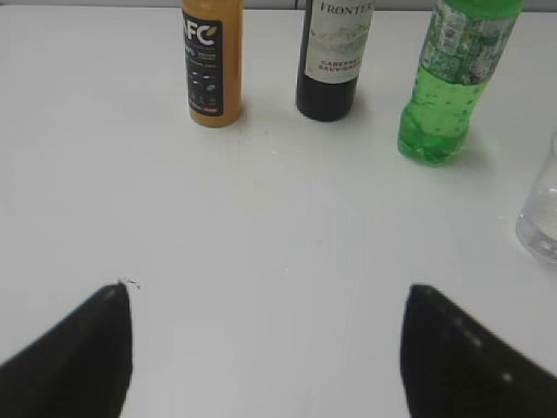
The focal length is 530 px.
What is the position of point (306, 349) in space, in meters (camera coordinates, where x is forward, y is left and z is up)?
(0.383, -0.019, -0.099)

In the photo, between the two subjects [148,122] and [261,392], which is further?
[148,122]

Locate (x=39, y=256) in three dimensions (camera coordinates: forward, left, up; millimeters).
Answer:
(410, 184, -36)

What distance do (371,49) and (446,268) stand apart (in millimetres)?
316

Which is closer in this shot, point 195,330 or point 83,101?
point 195,330

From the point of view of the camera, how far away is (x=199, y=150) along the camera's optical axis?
50.2cm

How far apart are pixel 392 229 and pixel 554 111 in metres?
0.272

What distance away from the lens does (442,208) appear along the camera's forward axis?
1.589ft

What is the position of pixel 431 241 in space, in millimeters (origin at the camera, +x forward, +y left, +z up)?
(459, -128, -27)

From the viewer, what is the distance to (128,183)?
46.7 centimetres

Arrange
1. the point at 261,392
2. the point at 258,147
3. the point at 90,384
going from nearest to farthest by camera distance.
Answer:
the point at 90,384, the point at 261,392, the point at 258,147

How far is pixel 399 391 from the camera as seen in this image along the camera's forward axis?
1.217 ft

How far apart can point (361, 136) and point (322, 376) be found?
0.255 metres

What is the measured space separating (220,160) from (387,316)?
20.5cm

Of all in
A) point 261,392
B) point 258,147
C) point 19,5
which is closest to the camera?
point 261,392

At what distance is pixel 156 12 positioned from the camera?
2.138 feet

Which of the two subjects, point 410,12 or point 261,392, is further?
point 410,12

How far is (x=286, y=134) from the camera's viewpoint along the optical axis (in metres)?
0.530

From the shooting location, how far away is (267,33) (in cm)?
64.6

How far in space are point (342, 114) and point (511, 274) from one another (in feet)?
0.712

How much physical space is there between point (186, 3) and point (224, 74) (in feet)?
0.238

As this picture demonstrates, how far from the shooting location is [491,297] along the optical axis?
427mm

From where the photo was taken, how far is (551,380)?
0.276ft
